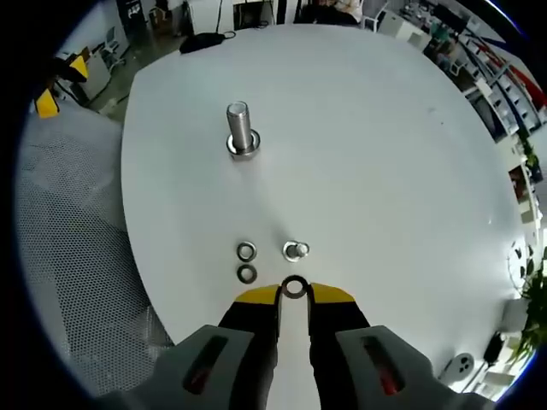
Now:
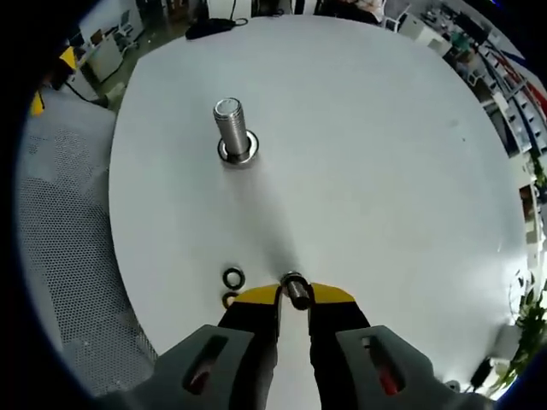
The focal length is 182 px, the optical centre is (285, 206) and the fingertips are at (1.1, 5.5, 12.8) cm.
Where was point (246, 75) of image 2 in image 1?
[242, 82]
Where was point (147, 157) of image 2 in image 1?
[159, 156]
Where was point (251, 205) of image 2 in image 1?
[257, 190]
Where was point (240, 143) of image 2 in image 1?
[246, 139]
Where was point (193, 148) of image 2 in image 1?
[202, 146]
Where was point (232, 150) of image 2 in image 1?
[239, 145]
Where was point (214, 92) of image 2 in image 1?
[216, 97]
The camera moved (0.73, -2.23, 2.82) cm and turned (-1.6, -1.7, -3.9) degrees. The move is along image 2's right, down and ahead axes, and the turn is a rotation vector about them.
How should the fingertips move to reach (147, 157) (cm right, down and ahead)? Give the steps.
Match in image 1: (159, 156)
Lens distortion: too large to triangulate
Estimated depth ≈ 15.6 cm
Right of the camera ≈ -15.7 cm
Down from the camera ≈ -5.5 cm
Offset = (right, down, depth) - fingertips = (-15.7, -5.5, 15.6) - (1.1, 5.5, 12.8) = (-16.8, -11.0, 2.8) cm
Between the fingers? no
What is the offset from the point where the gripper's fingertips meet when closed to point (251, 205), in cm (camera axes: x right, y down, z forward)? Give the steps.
Match in image 1: (257, 190)
Lens distortion: small
Without the rotation = (257, 190) rotated by (1.6, 1.7, 3.9) degrees = (264, 183)
Parallax in y = 183 - 205 = -22 px
Pixels from centre = 183 - 206 = -23 px
Depth = (focal length · move down - pixels from centre · move ahead) / parallax = (182 · (-2.23) - (-23) · 2.82) / (-22) = (-405.86 - (-64.86)) / (-22) = -341 / (-22) = 15.5 cm
Right of the camera = (x - centre x) · depth / focal length = (251 - 285) · 15.5 / 182 = -2.9 cm
Down from the camera = (y - centre y) · depth / focal length = (205 - 206) · 15.5 / 182 = -0.1 cm
Offset = (right, down, depth) - fingertips = (-2.9, -0.1, 15.5) - (1.1, 5.5, 12.8) = (-4.0, -5.6, 2.7) cm
Between the fingers? no
